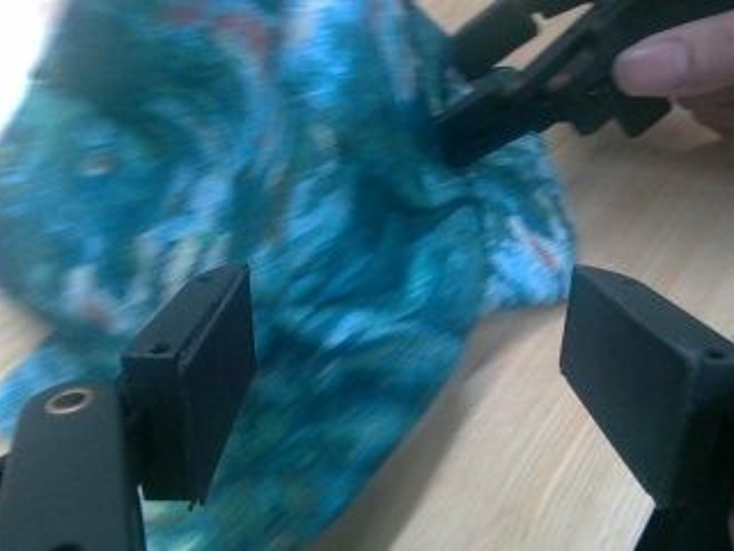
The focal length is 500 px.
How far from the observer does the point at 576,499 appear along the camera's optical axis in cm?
14.0

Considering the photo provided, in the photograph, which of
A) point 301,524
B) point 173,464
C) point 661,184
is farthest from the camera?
point 661,184

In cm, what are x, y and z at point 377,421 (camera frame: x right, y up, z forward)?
(0.3, -4.3, 14.7)

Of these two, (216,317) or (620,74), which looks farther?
(620,74)

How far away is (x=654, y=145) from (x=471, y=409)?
15.9cm

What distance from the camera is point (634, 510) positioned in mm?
138

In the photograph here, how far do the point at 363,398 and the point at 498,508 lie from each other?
0.159 feet

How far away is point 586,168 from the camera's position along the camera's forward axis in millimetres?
219

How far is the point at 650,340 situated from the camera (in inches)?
2.91

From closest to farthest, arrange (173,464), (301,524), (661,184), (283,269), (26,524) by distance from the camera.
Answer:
(26,524) → (173,464) → (301,524) → (283,269) → (661,184)

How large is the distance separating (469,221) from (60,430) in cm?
14.8

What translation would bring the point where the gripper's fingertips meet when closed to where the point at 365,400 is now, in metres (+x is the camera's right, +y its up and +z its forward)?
(-0.009, -0.030, 0.035)

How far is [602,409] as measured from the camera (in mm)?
87

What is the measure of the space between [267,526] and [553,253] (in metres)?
0.132

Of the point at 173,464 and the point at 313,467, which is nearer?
the point at 173,464

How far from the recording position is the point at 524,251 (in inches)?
7.16

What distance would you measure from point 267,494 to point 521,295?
106mm

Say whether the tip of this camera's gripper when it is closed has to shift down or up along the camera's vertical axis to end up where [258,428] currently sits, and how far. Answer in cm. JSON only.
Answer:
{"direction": "down", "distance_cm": 3.6}

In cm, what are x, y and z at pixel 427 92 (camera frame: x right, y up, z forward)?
(2.3, 7.0, 19.1)

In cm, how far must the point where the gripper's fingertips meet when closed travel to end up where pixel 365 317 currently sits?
4.5

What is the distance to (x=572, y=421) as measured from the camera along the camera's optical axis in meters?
0.153

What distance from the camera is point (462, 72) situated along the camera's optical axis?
0.245 metres

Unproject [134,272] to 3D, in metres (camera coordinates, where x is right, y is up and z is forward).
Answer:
(-0.074, 0.001, 0.158)

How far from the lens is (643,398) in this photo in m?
0.076

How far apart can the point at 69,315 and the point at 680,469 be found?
15.9 cm

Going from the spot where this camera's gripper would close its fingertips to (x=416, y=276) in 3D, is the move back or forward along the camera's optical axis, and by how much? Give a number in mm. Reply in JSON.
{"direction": "forward", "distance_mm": 53}
